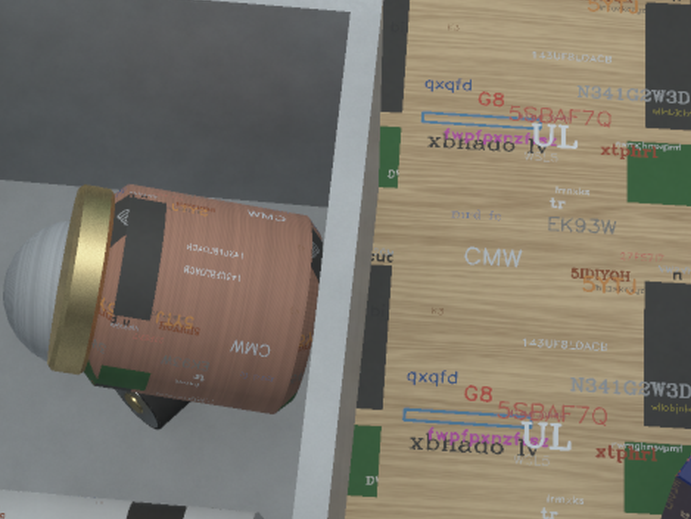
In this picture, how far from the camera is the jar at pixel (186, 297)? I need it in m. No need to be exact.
About 0.88 m
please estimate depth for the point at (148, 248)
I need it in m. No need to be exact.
About 0.88 m
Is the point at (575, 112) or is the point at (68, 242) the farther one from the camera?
The point at (575, 112)
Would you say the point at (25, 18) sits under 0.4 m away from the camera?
No
